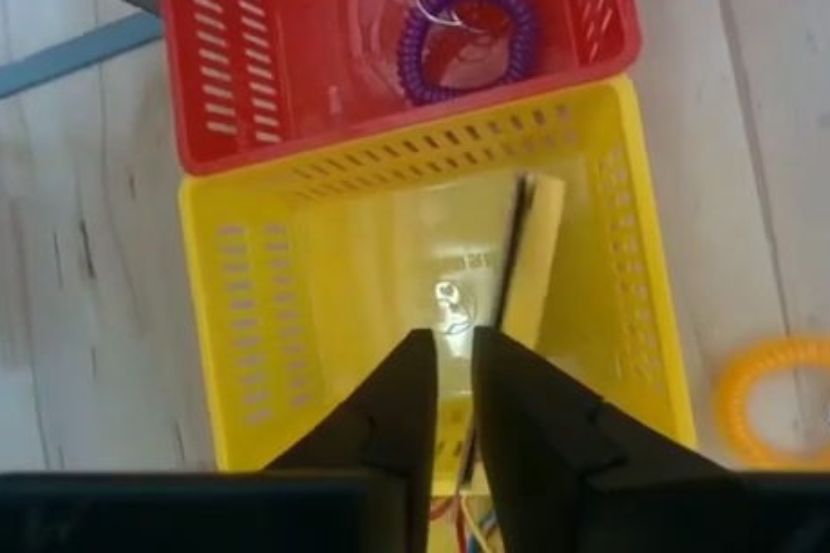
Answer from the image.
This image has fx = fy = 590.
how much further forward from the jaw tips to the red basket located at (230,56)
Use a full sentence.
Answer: The axial distance from the jaws to the red basket located at (230,56) is 14.7 cm.
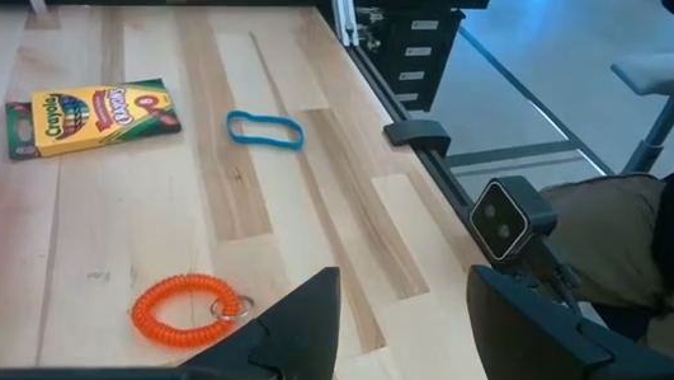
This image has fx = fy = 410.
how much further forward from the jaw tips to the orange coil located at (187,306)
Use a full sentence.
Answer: The axial distance from the jaws to the orange coil located at (187,306) is 10.8 cm.
